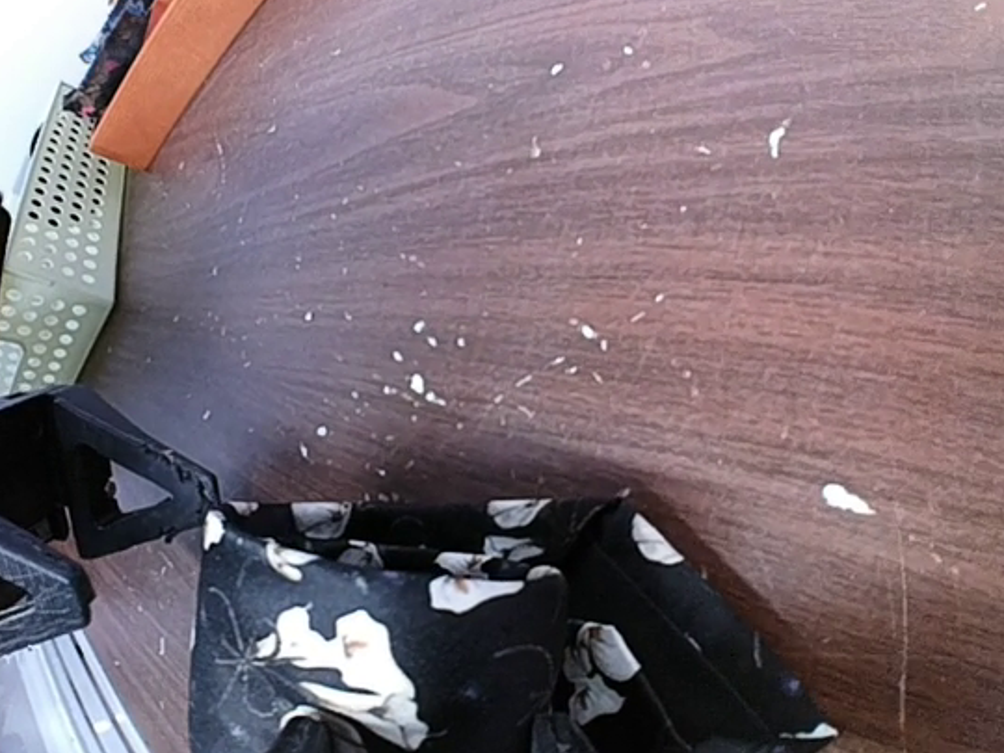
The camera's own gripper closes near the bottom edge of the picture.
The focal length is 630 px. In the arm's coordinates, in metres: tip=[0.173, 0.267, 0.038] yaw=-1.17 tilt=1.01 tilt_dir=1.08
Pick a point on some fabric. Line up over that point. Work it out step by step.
Fabric: pixel (421, 629)
Going straight down, the gripper lands at: (429, 746)
Gap right in the picture ≈ 0.012 m
Gap up in the picture ≈ 0.020 m
Picture right, in the arm's axes = (cos(yaw), sin(yaw)) = (cos(-1.17), sin(-1.17)) = (0.390, -0.921)
Picture up, in the arm's axes = (-sin(yaw), cos(yaw)) = (0.921, 0.390)
Move = gap right × picture right + gap up × picture up = 0.012 × (0.390, -0.921) + 0.020 × (0.921, 0.390) = (0.023, -0.003) m
Target = tip + move = (0.173, 0.267) + (0.023, -0.003) = (0.196, 0.264) m
Distance to move = √(0.023² + (-0.003)²) = 0.023 m
Lined up to begin with (within 0.02 m)? 0.023 ≥ 0.02, so no
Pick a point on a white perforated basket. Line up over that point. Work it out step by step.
White perforated basket: pixel (62, 257)
Going straight down, the gripper lands at: (429, 746)
Gap right in the picture ≈ -0.313 m
Gap up in the picture ≈ 0.233 m
Picture right, in the arm's axes = (cos(yaw), sin(yaw)) = (cos(-1.17), sin(-1.17)) = (0.390, -0.921)
Picture up, in the arm's axes = (-sin(yaw), cos(yaw)) = (0.921, 0.390)
Move = gap right × picture right + gap up × picture up = -0.313 × (0.390, -0.921) + 0.233 × (0.921, 0.390) = (0.093, 0.379) m
Target = tip + move = (0.173, 0.267) + (0.093, 0.379) = (0.266, 0.646) m
Distance to move = √(0.093² + 0.379²) = 0.390 m
Lined up to begin with (within 0.02 m)? 0.390 ≥ 0.02, so no
